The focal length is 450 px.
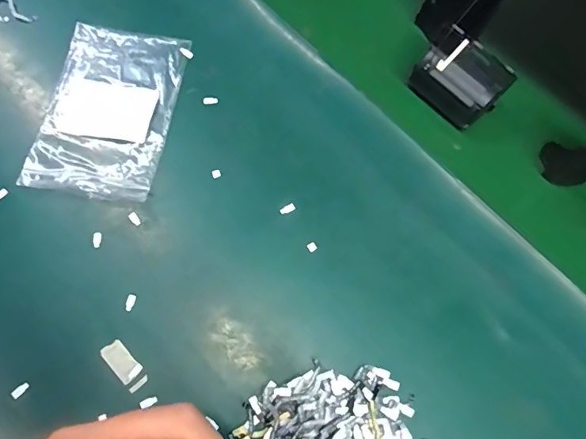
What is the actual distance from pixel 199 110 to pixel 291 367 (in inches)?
8.48

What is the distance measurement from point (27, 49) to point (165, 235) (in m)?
0.214

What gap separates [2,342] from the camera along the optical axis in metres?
0.303

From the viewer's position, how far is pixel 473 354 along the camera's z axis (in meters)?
0.313

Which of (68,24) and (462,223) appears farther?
(68,24)

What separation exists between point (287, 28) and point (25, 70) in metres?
0.225

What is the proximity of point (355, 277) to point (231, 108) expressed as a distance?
0.171m

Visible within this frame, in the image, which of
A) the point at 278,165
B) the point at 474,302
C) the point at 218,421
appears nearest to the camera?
the point at 218,421

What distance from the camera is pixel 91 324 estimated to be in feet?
1.016

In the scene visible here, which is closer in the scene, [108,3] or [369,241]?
[369,241]

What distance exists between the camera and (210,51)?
39.3cm

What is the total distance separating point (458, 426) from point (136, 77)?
1.175 ft

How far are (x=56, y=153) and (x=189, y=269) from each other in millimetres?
141

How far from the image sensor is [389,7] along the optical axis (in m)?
0.423

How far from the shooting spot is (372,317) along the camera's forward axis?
0.318 metres

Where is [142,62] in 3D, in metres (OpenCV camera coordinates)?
(-0.128, -0.133, 0.383)

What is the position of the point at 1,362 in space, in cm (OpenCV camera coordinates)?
(-19.7, 9.6, 29.7)

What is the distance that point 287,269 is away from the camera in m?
0.332

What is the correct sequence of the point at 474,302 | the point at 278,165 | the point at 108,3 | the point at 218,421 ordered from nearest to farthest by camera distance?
the point at 218,421
the point at 474,302
the point at 278,165
the point at 108,3

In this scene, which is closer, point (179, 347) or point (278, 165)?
point (179, 347)

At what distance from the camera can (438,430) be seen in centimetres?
29.8

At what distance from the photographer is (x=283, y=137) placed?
1.212 feet

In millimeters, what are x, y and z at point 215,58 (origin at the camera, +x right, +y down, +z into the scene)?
(-67, -139, 391)
